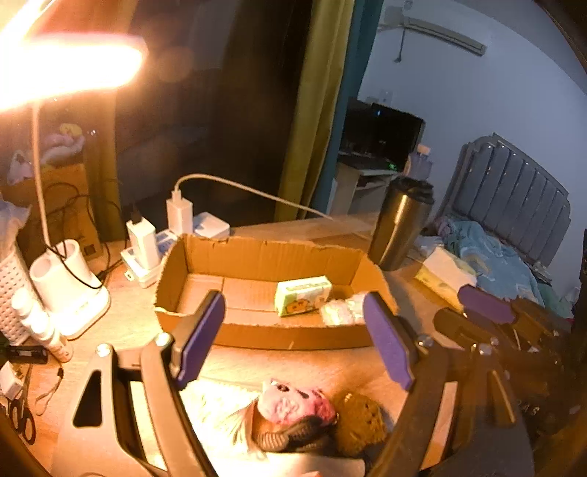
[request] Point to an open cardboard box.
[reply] (x=256, y=332)
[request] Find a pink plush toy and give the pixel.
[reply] (x=293, y=401)
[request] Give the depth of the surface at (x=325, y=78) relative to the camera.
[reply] Approximately 69.1 centimeters.
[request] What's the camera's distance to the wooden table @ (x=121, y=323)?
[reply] 20.4 centimeters.
